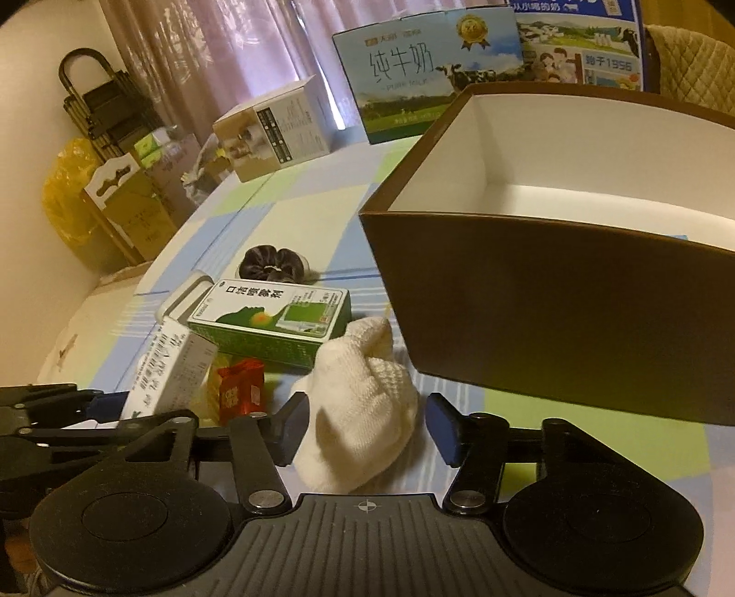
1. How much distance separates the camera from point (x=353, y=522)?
About 5.2 centimetres.
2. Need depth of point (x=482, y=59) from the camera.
About 38.2 centimetres.
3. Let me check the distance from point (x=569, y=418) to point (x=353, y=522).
About 16.5 centimetres.
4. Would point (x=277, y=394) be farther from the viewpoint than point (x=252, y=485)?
Yes.
